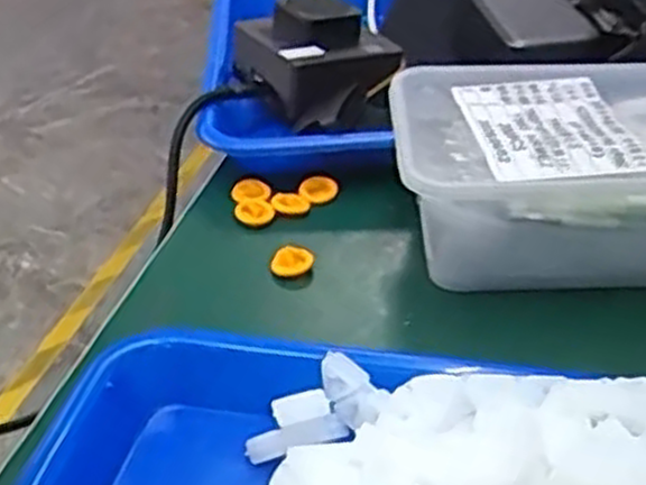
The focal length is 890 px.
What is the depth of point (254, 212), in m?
0.458
